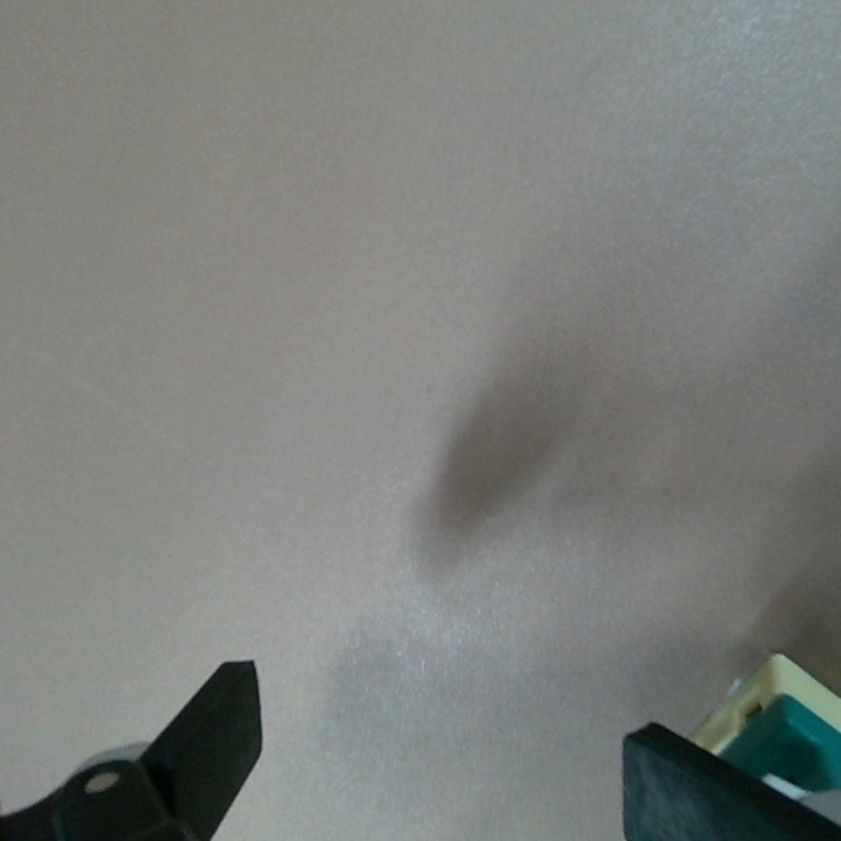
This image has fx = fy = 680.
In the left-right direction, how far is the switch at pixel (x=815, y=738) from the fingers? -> That's 7.4 cm right.
